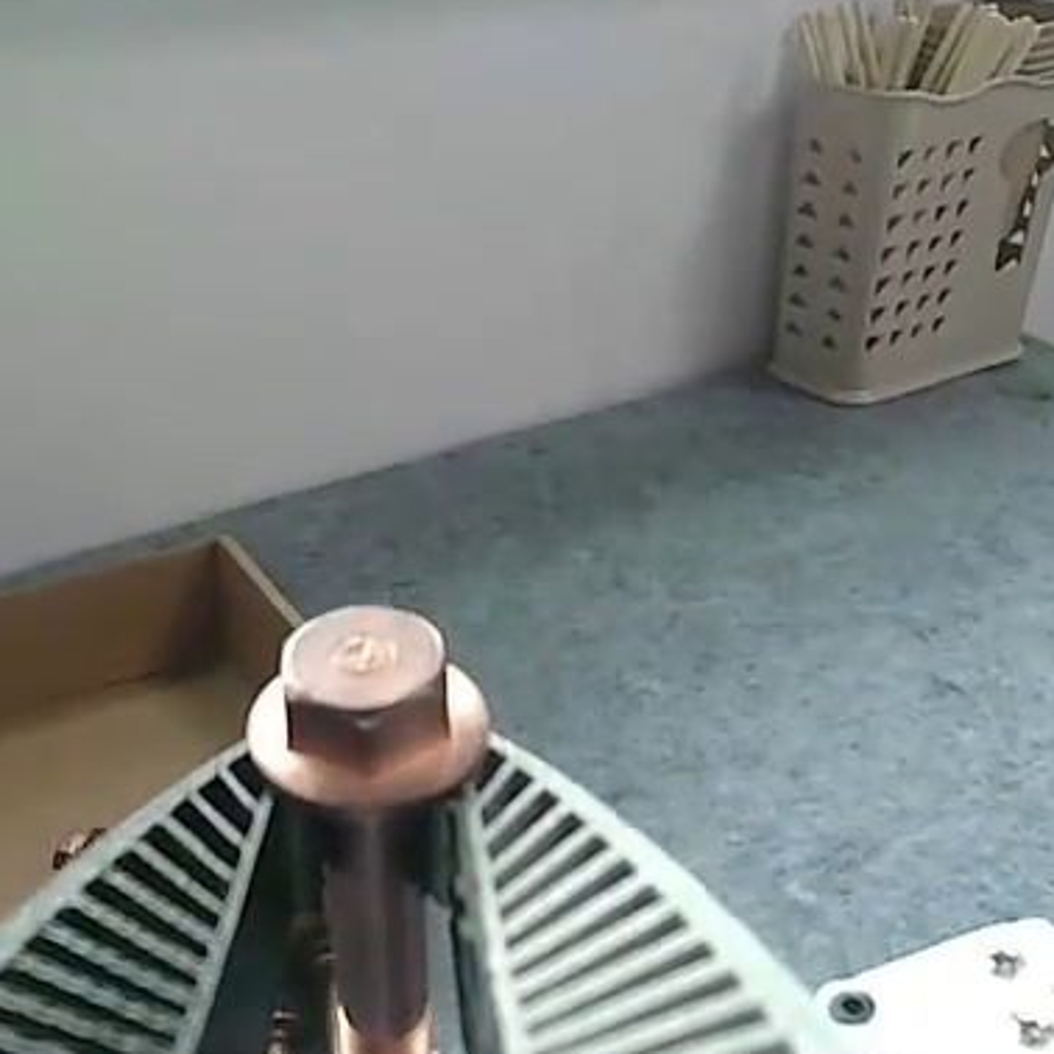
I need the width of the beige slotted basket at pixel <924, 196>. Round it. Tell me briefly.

Somewhere near 14cm.

